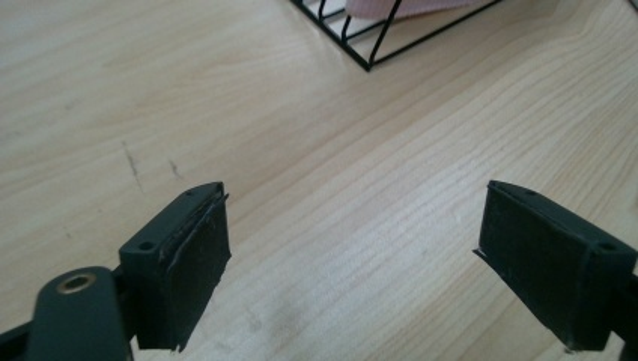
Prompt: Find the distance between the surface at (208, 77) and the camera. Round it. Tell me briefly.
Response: I'd say 23 cm.

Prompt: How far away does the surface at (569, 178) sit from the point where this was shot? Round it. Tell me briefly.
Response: Somewhere near 17 cm.

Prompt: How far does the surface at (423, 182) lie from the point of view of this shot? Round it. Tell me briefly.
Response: 18 cm from the camera.

